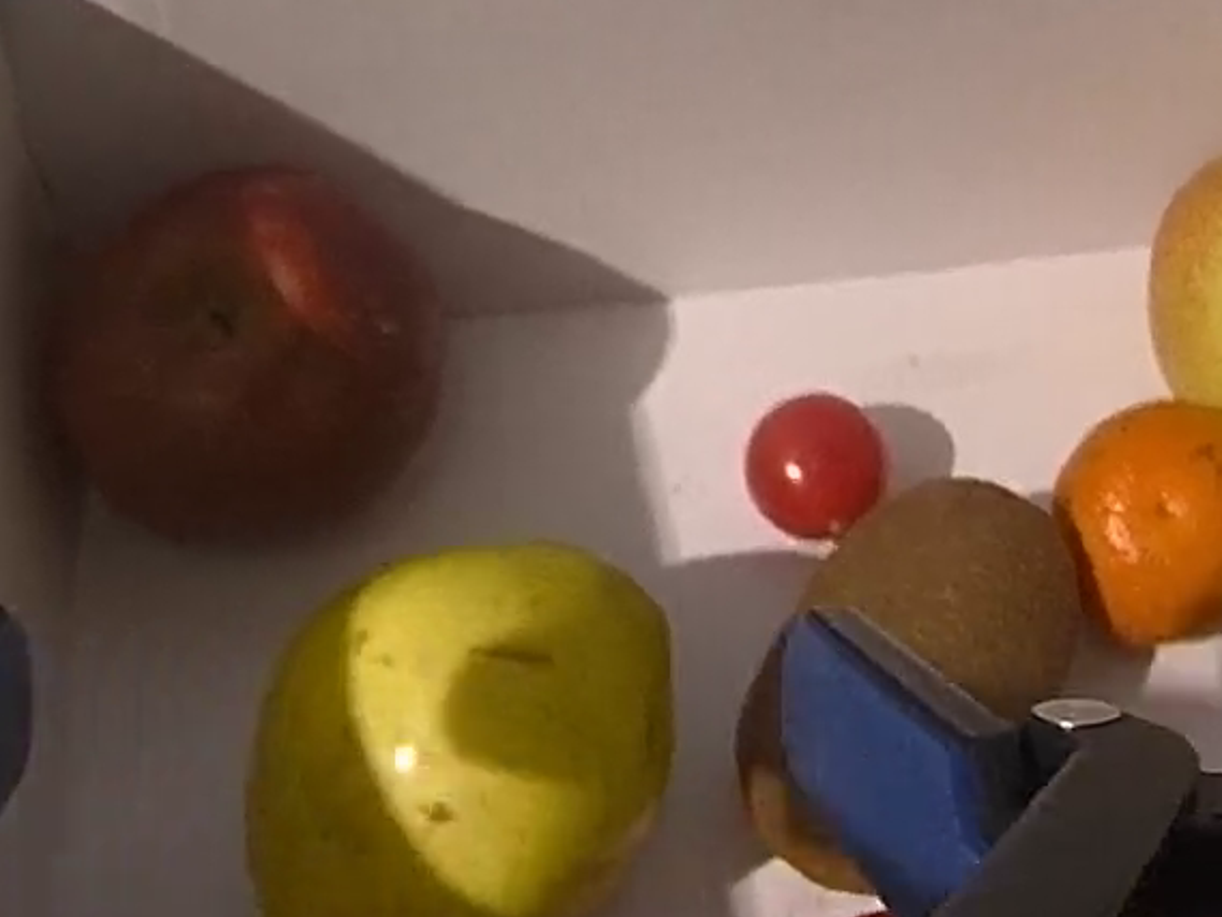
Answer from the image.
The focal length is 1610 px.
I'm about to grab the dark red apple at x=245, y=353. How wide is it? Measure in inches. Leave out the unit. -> 2.6
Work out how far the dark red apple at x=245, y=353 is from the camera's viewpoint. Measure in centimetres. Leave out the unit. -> 25.6
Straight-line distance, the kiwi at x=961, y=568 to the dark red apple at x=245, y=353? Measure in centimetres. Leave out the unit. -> 11.8
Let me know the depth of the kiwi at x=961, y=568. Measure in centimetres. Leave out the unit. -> 23.3
